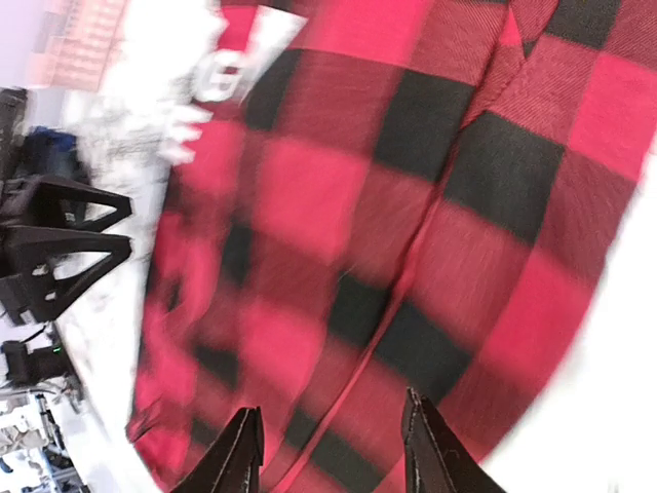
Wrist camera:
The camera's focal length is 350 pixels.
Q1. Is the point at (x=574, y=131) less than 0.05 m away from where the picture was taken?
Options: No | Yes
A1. No

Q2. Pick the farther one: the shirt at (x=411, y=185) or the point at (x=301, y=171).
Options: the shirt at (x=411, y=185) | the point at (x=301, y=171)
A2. the point at (x=301, y=171)

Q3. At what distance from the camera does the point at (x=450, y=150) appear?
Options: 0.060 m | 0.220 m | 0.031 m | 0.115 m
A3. 0.115 m

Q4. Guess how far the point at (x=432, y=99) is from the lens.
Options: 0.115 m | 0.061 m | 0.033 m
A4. 0.115 m

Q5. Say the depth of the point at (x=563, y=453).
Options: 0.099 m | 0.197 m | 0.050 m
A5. 0.099 m

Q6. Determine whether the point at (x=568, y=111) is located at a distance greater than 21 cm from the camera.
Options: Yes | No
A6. No

